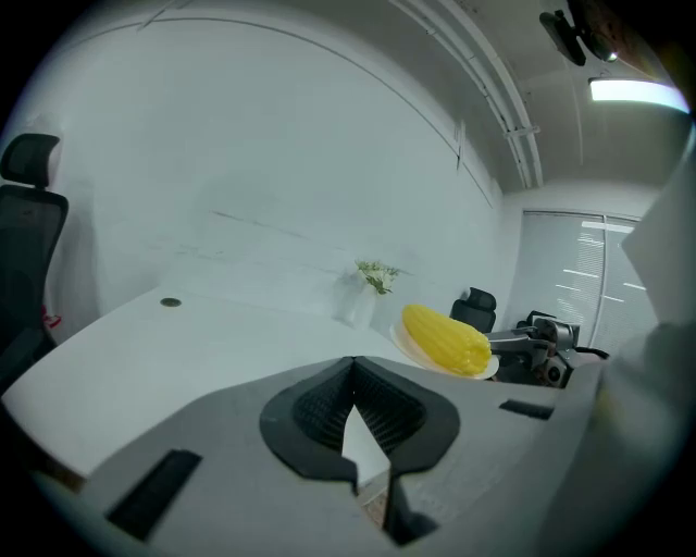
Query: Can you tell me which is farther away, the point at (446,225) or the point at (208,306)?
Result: The point at (446,225) lies farther out.
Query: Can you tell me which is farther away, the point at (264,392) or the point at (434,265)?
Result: The point at (434,265) lies farther out.
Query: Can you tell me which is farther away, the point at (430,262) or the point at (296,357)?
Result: The point at (430,262) lies farther out.
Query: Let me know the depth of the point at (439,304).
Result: The camera is 124.3 cm from the point at (439,304).
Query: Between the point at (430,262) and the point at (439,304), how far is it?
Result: roughly 40.4 cm
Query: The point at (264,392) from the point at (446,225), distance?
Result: Best guess: 137.4 cm.
